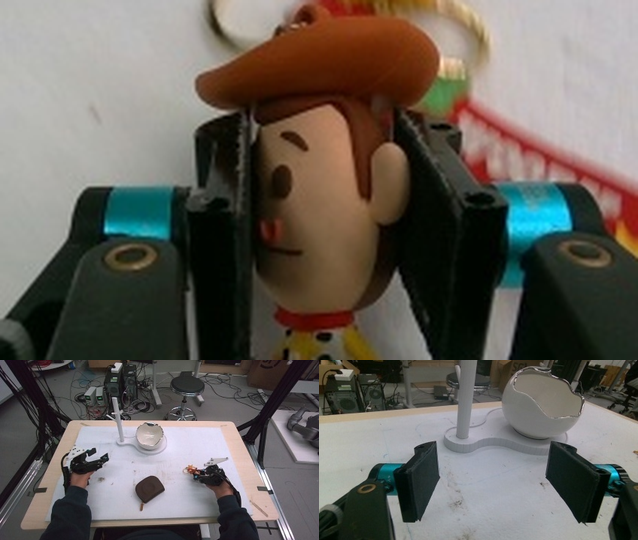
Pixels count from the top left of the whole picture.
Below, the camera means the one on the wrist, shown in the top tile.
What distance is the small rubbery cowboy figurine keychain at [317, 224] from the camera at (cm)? 9.3 cm, roughly.
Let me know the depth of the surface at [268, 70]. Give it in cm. About 9.9 cm from the camera.
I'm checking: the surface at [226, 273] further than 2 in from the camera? Yep
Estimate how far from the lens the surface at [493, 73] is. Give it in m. 0.136 m, roughly.
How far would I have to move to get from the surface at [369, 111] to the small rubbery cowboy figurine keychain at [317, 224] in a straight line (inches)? Estimated: 0.9 in.
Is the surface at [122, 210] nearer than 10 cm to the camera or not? Yep
